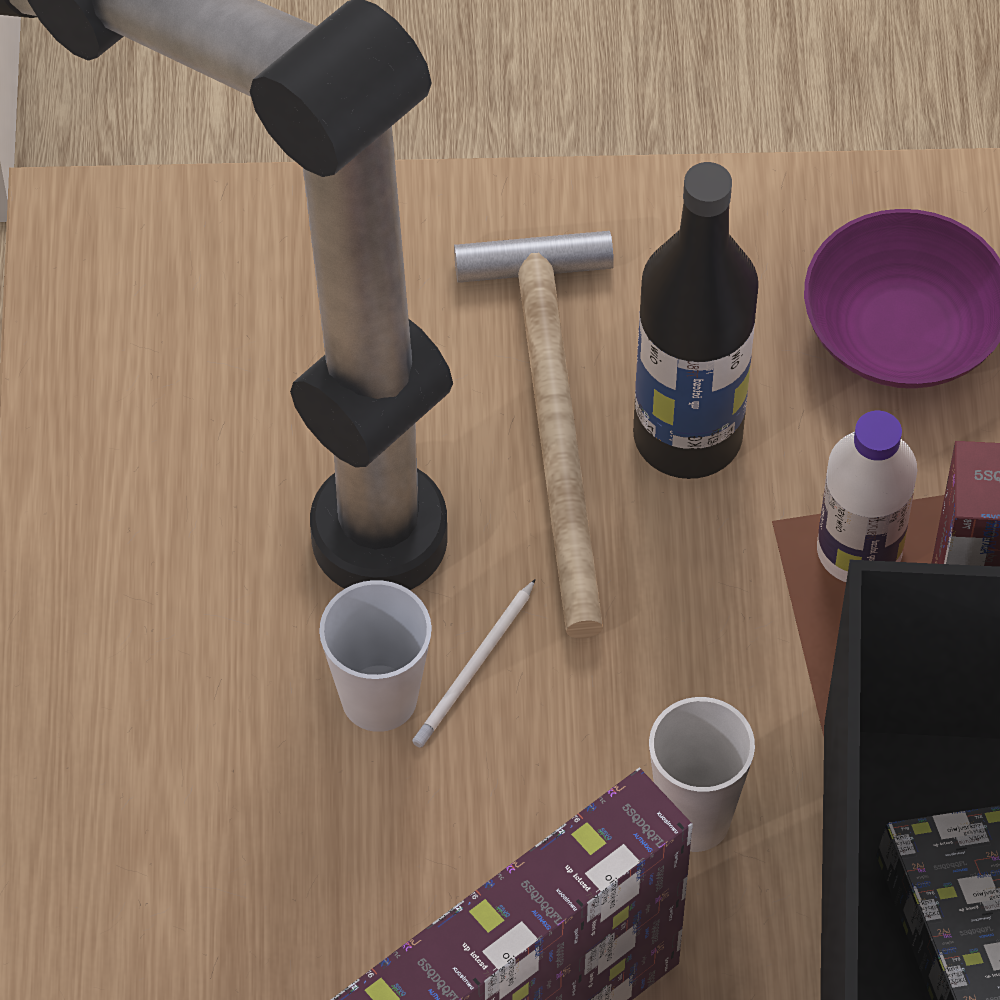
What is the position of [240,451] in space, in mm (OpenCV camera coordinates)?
(-178, -33, 2729)

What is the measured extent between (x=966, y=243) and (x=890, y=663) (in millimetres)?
383

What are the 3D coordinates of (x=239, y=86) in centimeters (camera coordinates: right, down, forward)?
(-15.2, -24.2, 232.3)

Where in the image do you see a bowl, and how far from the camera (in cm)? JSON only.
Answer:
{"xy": [905, 298], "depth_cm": 278.8}

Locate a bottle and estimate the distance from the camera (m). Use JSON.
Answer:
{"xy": [695, 337], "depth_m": 2.563}

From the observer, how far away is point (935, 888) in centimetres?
249.2

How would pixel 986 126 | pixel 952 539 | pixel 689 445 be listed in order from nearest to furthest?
pixel 952 539 → pixel 689 445 → pixel 986 126

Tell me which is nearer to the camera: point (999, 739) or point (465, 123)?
point (999, 739)

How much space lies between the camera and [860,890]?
8.396 feet

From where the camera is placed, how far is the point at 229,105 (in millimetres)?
3847

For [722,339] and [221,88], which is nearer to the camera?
[722,339]

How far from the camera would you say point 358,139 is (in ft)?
7.34

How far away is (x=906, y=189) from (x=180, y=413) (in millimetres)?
545

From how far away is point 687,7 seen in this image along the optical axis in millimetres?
3907

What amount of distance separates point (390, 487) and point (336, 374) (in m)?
0.13

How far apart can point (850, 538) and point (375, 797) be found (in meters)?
0.36

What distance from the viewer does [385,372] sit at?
8.093 feet

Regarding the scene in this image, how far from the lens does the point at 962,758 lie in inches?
102.64

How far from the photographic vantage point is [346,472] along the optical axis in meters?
2.58
